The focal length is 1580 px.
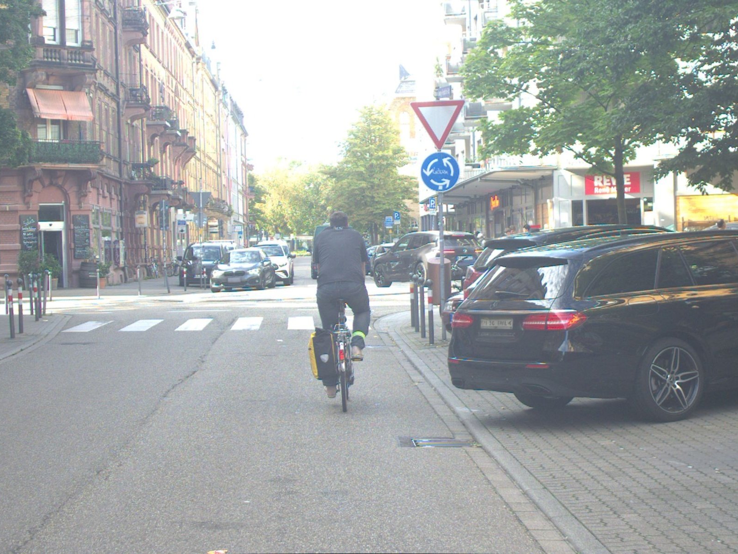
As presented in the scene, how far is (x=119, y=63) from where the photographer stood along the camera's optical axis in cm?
6512

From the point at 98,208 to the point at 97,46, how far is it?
19.5 feet

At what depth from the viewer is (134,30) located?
229 ft

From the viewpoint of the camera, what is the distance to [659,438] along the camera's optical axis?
466 inches

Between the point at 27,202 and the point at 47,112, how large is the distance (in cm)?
332

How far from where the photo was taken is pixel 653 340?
12298mm

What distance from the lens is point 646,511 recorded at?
8.76m

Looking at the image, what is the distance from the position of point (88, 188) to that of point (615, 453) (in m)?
48.7

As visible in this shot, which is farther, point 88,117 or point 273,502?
point 88,117

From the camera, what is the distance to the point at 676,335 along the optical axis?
12.4 m

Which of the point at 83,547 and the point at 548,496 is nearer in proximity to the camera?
the point at 83,547

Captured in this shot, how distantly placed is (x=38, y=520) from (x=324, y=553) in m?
1.89

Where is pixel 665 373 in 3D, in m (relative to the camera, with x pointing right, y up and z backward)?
(2.33, -0.75, -12.42)

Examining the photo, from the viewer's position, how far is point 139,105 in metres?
70.3

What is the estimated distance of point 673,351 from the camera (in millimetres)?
12508

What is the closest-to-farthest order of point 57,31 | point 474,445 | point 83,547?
point 83,547, point 474,445, point 57,31

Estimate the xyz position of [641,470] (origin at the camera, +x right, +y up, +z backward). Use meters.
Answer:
(1.80, -1.26, -10.44)

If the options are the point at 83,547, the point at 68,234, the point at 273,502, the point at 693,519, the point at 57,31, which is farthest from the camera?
the point at 68,234

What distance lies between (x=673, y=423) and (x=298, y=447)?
9.80 feet

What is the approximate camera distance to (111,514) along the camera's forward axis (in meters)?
8.99

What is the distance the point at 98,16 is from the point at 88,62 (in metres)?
1.88

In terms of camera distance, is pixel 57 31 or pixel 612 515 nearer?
pixel 612 515

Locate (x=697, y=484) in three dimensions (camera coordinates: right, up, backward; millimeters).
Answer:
(2007, -1259, -9691)
